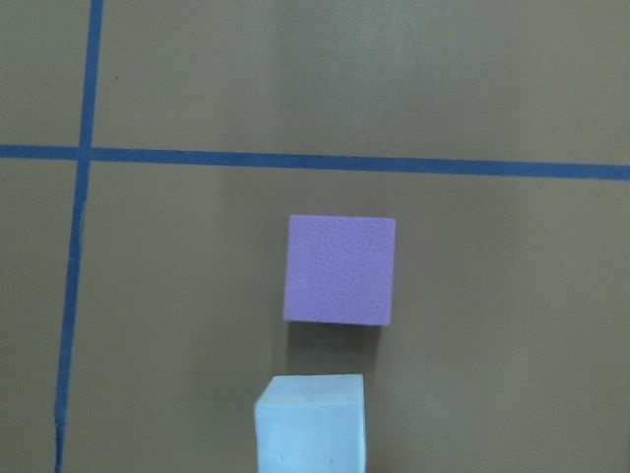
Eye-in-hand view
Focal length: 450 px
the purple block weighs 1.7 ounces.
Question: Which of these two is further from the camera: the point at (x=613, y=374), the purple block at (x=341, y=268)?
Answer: The point at (x=613, y=374)

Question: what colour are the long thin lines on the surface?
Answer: dark blue

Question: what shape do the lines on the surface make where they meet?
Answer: they cross each other, like a plus sign.

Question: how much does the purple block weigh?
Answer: the purple block weighs 1.7 ounces.

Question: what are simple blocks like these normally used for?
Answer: they're normally used for stacking and building things.

